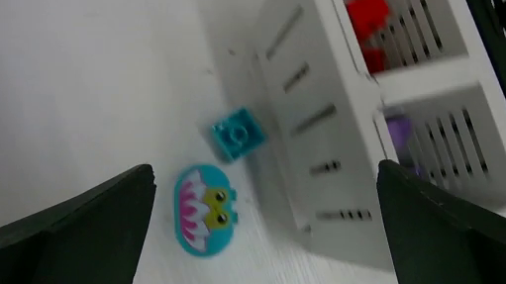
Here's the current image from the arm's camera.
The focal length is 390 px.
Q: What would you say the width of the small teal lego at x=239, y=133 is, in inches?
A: ~1.3 inches
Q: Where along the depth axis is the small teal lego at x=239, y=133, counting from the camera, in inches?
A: ~11.8 inches
